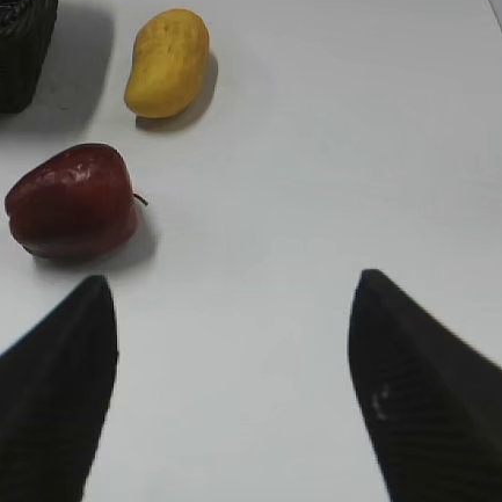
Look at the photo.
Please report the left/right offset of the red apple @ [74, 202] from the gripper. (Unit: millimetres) left 93 millimetres
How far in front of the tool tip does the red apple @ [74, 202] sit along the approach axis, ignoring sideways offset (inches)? about 8.3 inches
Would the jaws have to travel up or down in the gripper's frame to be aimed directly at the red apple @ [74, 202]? down
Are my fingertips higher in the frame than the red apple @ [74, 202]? no
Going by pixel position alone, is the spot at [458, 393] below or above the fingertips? below
